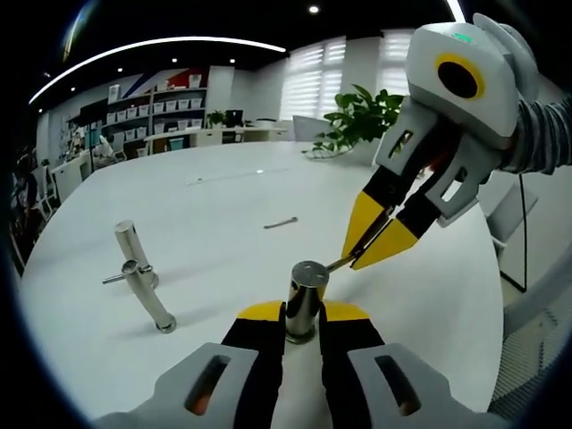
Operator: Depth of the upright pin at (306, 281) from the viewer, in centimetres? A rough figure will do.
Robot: The upright pin at (306, 281) sits about 9 centimetres away.
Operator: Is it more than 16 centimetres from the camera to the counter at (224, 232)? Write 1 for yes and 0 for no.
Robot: 1
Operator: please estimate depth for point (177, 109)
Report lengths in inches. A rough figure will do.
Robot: 132 inches from the camera.
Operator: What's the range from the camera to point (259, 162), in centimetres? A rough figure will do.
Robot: It's roughly 58 centimetres from the lens.
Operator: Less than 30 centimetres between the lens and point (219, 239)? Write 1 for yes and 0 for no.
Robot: 1
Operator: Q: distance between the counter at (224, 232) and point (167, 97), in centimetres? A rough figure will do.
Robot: It's about 522 centimetres.
